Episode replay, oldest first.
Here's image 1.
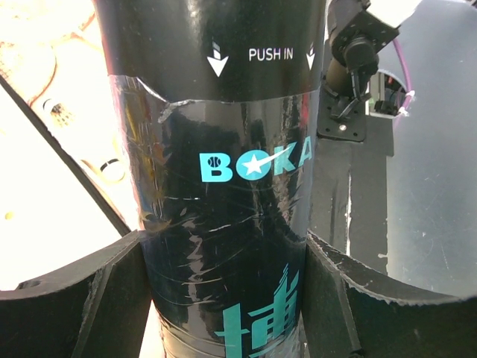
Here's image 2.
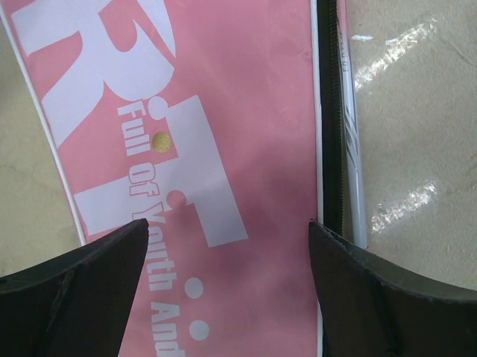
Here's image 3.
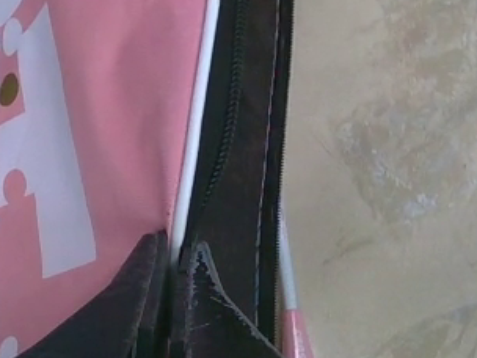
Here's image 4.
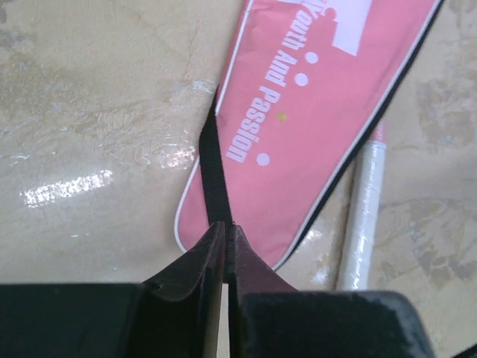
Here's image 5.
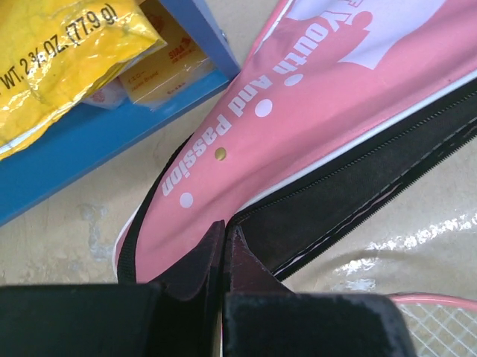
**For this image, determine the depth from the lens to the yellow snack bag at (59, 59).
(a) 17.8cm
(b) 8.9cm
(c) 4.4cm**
(b)

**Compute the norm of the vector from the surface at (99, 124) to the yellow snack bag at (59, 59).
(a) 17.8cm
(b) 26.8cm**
(a)

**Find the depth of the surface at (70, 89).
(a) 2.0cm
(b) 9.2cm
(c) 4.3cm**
(b)

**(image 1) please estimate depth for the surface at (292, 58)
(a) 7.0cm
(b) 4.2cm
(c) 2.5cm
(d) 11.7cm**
(a)

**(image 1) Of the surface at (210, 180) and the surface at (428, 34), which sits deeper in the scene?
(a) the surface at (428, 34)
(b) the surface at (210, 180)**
(a)

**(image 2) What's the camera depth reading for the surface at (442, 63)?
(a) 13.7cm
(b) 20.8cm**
(a)

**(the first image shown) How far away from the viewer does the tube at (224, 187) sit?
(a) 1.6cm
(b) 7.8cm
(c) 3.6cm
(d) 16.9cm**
(b)

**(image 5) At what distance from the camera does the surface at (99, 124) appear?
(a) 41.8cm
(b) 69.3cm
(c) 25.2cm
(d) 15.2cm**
(c)

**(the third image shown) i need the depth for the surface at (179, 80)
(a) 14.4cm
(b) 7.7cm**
(a)

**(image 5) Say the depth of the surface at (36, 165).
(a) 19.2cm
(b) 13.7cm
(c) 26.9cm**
(c)

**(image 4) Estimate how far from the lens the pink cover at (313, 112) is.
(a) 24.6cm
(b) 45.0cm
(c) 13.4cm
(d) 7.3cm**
(a)

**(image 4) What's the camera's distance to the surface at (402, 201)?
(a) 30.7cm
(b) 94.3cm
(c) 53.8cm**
(a)

